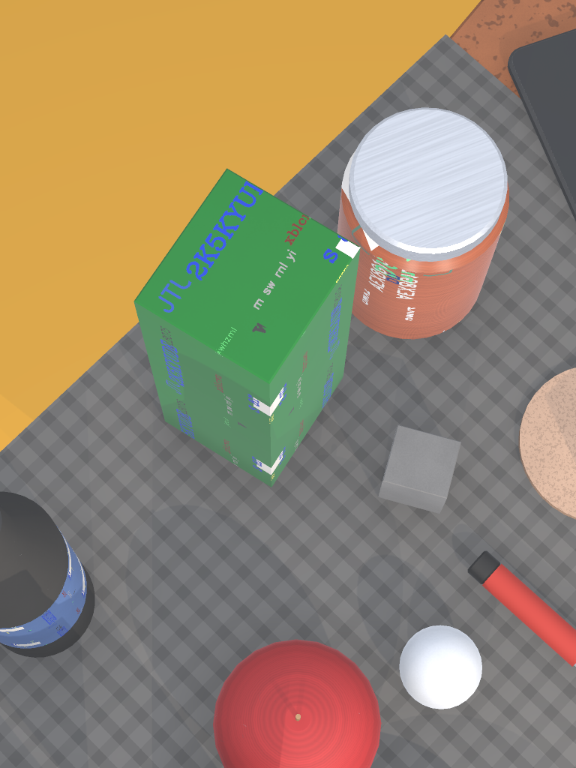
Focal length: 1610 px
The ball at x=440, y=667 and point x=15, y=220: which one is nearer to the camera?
The ball at x=440, y=667.
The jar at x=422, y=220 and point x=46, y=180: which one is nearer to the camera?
The jar at x=422, y=220.
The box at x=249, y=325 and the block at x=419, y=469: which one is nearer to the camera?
The box.
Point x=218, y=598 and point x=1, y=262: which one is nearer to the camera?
Point x=218, y=598.
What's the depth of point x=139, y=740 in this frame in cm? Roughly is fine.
About 85 cm.
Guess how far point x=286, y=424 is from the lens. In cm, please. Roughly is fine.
About 80 cm.
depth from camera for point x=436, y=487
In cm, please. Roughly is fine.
About 85 cm.
